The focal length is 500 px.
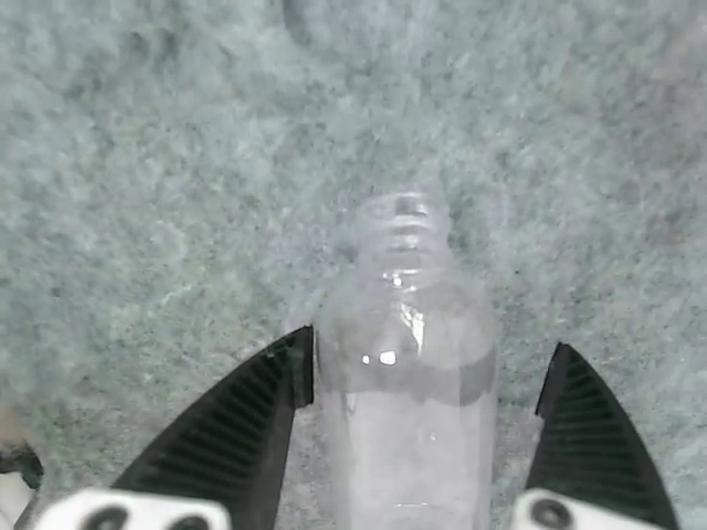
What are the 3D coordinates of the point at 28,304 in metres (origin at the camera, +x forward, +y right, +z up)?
(0.133, -0.089, -0.010)

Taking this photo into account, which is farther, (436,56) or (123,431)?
(123,431)

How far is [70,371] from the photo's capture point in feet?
0.466

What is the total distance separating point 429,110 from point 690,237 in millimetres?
78

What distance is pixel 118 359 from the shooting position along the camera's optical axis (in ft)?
0.462

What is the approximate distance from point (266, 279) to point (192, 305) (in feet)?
0.071

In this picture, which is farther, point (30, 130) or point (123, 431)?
point (123, 431)

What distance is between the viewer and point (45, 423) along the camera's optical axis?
149 millimetres

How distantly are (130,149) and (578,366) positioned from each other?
0.115 m

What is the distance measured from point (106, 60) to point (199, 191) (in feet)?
0.110

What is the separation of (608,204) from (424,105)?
54 millimetres

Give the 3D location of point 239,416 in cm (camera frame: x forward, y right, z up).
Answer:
(10.1, -2.5, -3.0)

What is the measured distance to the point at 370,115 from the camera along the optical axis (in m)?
0.116

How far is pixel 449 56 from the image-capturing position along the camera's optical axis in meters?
0.111

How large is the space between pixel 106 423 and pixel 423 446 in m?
0.095

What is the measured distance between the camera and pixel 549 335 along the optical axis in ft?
0.469

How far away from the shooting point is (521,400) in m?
0.151

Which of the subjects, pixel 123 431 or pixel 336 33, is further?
pixel 123 431

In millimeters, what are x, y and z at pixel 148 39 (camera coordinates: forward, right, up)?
(108, -46, 49)

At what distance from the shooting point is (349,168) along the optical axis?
0.121 meters

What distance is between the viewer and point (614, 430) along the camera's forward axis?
94mm
